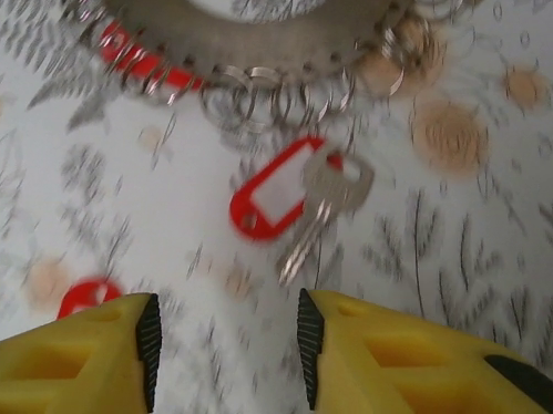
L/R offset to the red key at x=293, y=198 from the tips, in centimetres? right by 2.5
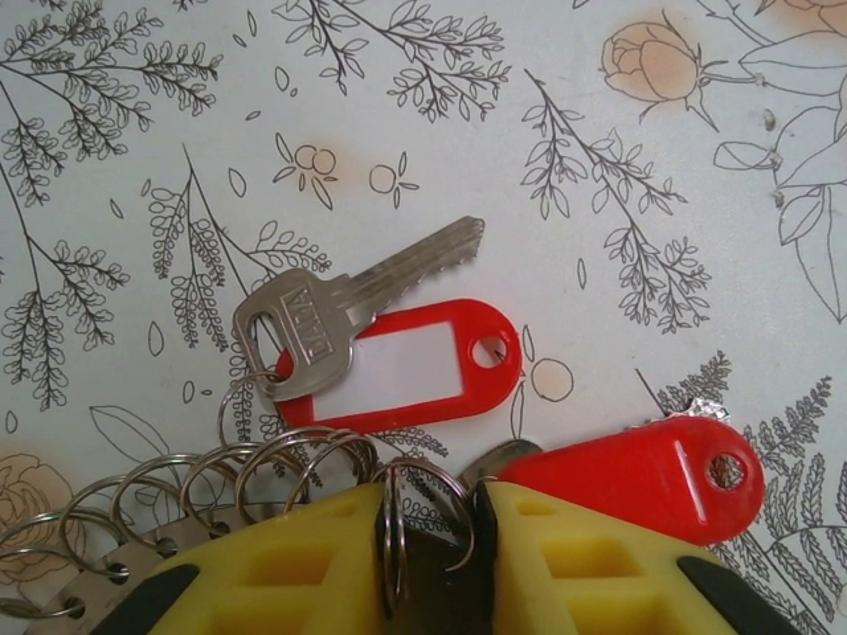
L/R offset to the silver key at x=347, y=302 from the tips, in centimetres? left by 1.8
